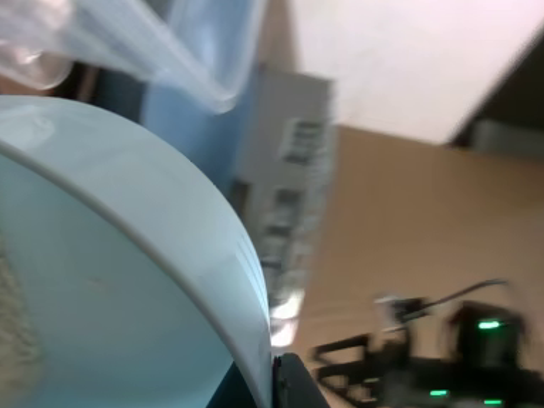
(1) Estimate, in the real 3D scene, the distance from point (468, 104) to point (357, 243). [mm]
Solution: 419
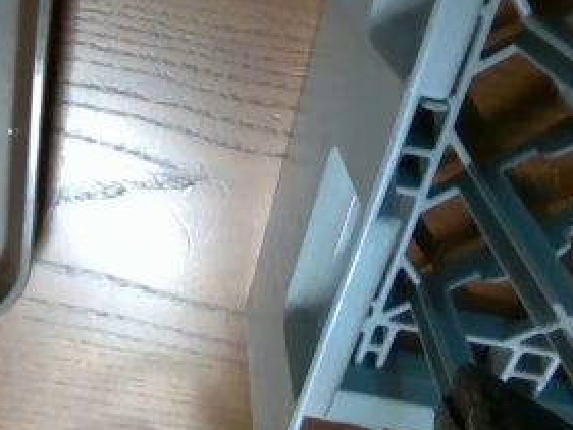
(2) Estimate, in the real 3D scene, the distance from point (535, 355) to point (129, 170). [mm]
Solution: 183
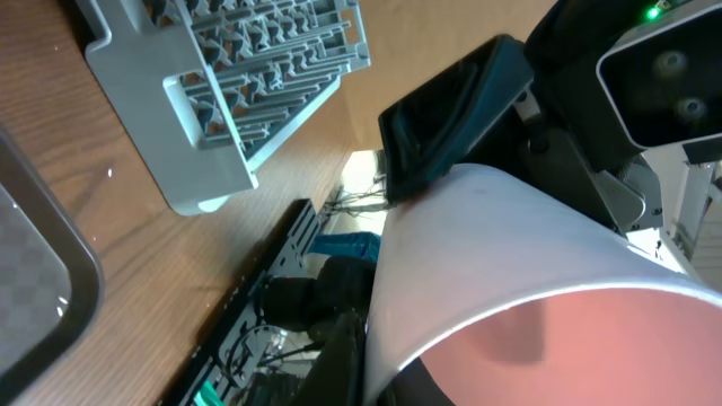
(3) Estimate, in the real 3D scene, the distance from point (104, 93) to point (93, 338). [mm]
Solution: 198
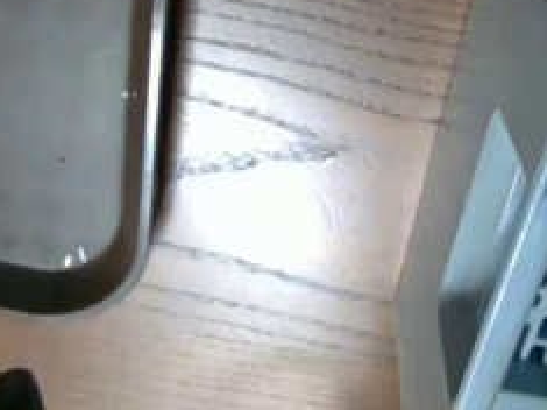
(4) Estimate, in the real 3D scene, the distance from point (434, 401) to point (194, 43). [mm]
Solution: 135
